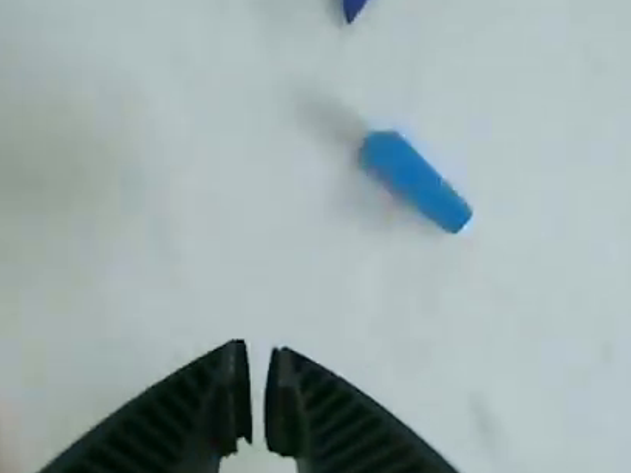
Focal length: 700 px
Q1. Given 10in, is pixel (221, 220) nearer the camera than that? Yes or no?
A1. yes

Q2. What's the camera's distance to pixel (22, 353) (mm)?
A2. ~209mm

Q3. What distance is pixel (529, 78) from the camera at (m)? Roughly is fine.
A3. ~0.18m

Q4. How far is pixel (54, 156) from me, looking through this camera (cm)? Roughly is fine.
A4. ~19cm

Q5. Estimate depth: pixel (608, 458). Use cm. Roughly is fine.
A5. ~23cm

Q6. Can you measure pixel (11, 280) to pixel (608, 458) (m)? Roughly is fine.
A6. ~0.19m

